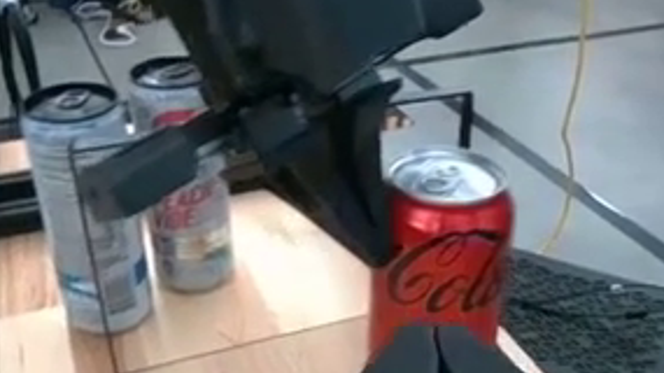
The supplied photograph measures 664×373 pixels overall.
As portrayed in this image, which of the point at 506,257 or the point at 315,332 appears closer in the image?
the point at 506,257

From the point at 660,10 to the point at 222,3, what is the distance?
4.23 metres

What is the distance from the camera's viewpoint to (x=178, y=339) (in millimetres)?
493

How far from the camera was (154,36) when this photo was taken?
11.727 ft

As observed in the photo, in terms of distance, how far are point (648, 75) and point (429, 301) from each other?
327.1 cm

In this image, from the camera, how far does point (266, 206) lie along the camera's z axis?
0.64 m

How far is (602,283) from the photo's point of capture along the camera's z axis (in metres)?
0.99

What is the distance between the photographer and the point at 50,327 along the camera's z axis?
0.51m

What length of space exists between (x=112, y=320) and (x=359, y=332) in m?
0.17

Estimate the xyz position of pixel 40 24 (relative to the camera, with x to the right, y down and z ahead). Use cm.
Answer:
(-138.3, -76.6, 369.4)

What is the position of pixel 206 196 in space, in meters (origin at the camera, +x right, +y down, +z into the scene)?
(-0.083, 0.008, 0.505)

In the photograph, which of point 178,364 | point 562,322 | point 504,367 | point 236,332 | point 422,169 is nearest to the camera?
point 504,367

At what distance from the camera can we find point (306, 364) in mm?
408

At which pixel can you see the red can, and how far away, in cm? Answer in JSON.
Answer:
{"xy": [443, 248], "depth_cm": 32.8}

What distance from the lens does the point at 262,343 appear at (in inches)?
16.63

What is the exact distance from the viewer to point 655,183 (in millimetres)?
2447

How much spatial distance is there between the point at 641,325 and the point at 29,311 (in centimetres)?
72.7

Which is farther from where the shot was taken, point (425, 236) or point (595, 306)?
point (595, 306)
